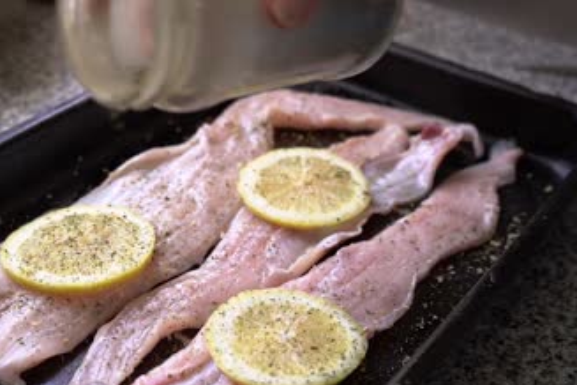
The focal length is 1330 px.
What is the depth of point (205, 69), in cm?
44.1
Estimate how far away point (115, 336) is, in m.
0.497
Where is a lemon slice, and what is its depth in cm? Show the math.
Position in the image: (284, 341)
Edge pixels: (205, 334), (364, 350)
Size in pixels = √((364 - 205)² + (350 - 334)²) = 160 px
Real size ≈ 5.7 cm
Depth = focal length × real size / size in pixels = 1330 × 5.7 / 160 = 47.4 cm
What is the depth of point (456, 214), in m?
0.564
